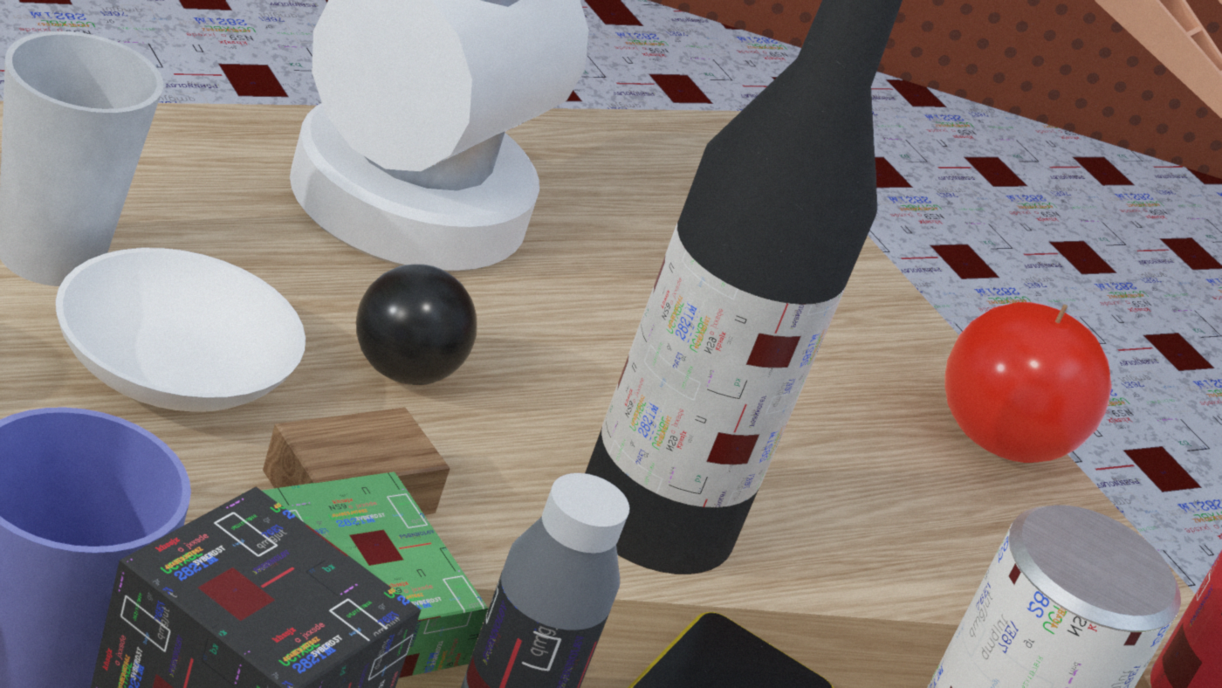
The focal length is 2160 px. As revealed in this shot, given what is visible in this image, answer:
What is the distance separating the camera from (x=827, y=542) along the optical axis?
101.8 centimetres

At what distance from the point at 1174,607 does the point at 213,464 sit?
0.405m

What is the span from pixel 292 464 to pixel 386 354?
0.096 meters

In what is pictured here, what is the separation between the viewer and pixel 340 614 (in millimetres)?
687

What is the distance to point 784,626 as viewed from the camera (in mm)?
957

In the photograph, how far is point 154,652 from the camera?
68.3cm

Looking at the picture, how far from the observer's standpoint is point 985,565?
3.416 feet

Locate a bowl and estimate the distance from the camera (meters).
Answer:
[179, 328], 0.997 meters

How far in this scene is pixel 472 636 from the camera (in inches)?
34.05

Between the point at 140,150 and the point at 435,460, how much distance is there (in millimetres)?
201

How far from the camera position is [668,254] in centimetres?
91.3

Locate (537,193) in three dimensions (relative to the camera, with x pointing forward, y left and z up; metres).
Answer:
(1.140, 0.039, 0.079)

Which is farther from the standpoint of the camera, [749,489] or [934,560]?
[934,560]

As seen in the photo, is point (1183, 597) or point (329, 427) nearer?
point (329, 427)

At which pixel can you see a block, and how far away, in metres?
[358, 453], 0.922 metres

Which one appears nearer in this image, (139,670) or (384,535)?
(139,670)

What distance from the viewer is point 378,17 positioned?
3.451 feet

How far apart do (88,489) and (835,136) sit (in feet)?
1.051

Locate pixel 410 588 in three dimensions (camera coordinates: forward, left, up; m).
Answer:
(0.854, 0.079, -0.096)
